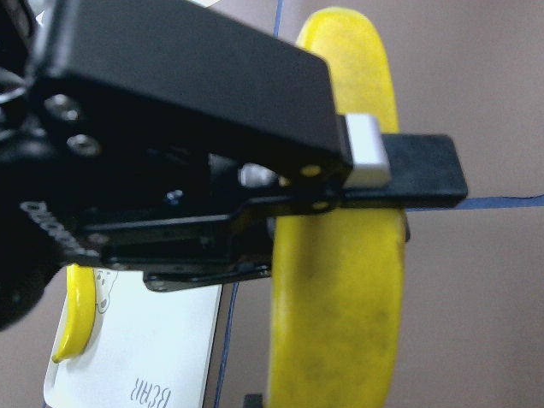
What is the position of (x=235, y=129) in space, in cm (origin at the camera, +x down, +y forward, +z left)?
(-1.4, 7.2, 0.7)

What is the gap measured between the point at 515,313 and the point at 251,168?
11.43 inches

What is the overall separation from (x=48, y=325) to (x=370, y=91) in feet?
2.623

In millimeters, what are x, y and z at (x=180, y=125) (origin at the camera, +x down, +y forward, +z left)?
(-14, 70, 16)

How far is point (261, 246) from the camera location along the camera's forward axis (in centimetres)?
13.6

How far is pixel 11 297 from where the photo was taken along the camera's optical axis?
0.114 meters

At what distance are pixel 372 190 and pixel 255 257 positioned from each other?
0.053 meters

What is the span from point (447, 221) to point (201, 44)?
327 mm

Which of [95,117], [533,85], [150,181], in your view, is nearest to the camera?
[95,117]

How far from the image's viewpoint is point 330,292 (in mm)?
108

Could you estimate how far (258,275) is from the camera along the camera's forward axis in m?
0.160

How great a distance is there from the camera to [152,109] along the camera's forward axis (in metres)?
0.066

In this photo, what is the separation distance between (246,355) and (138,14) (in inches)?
16.63

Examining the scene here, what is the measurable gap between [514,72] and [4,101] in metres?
0.392

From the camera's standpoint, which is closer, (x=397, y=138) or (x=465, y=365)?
(x=397, y=138)

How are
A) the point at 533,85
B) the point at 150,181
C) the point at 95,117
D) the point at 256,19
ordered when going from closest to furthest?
the point at 95,117
the point at 150,181
the point at 533,85
the point at 256,19

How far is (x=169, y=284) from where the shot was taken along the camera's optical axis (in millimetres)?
162

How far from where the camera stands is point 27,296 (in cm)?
11.9

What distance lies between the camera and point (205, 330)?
0.485 metres

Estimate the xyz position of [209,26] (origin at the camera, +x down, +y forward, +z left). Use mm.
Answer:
(-33, 73, 12)

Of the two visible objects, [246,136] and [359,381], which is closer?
[246,136]

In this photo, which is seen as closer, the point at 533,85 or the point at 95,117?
the point at 95,117

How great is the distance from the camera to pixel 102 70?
0.061 m
